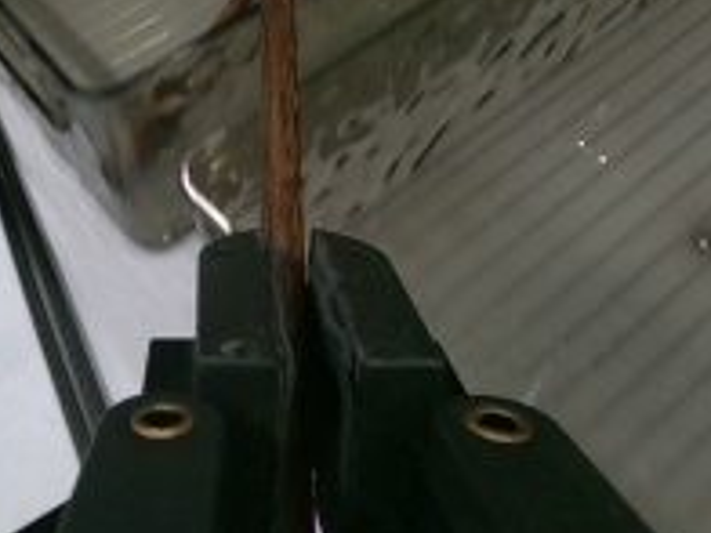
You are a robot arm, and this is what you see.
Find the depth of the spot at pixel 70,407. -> 220mm
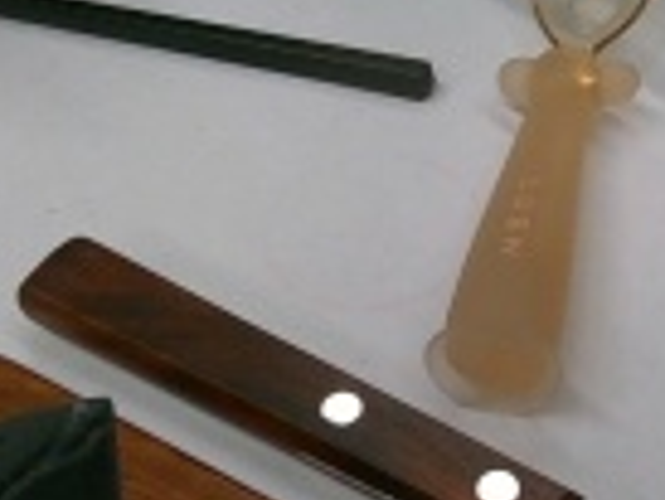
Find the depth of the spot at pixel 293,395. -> 157mm
